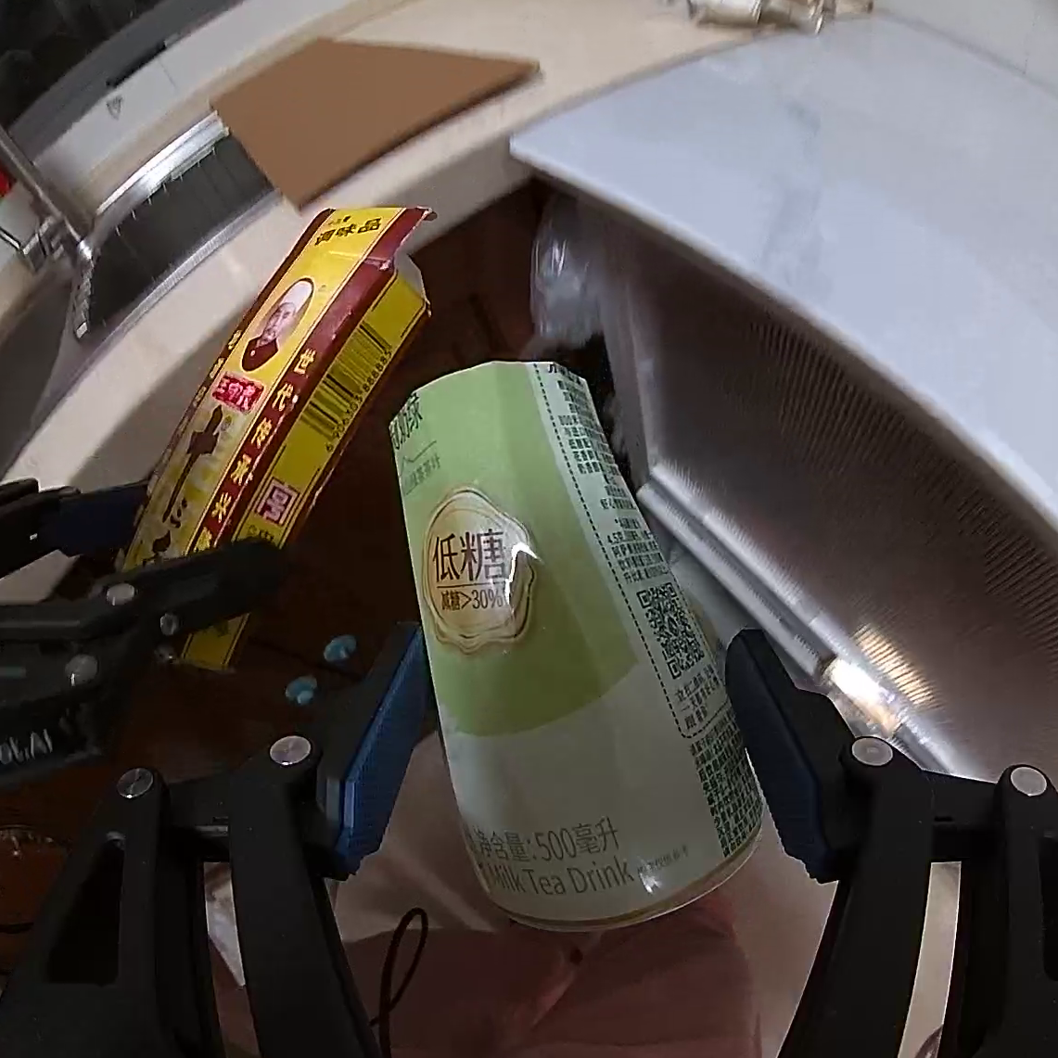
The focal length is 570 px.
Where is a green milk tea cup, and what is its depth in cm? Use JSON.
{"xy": [565, 633], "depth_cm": 9.7}
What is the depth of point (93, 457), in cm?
21.9
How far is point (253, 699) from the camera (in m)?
0.456
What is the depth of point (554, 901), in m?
0.082
